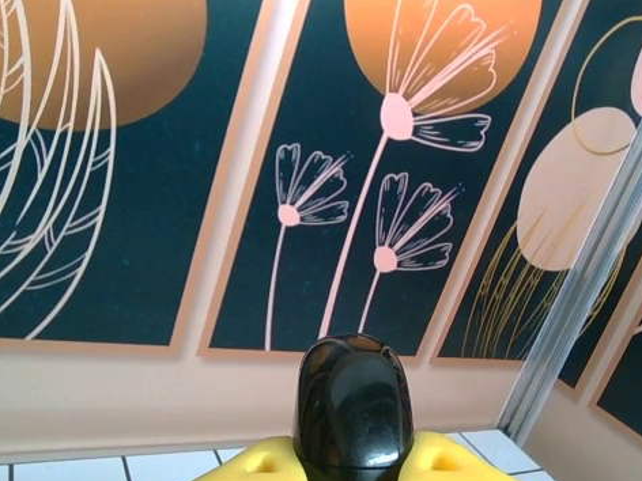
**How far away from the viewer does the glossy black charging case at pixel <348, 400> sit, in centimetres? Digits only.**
8.5

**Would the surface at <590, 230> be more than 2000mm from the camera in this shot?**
no

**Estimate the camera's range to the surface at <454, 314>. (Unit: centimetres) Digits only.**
76.0

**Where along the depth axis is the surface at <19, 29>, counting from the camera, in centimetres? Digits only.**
42.0

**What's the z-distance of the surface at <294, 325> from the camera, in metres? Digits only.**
0.634

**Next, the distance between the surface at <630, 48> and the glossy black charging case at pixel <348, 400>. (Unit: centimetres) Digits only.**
81.2

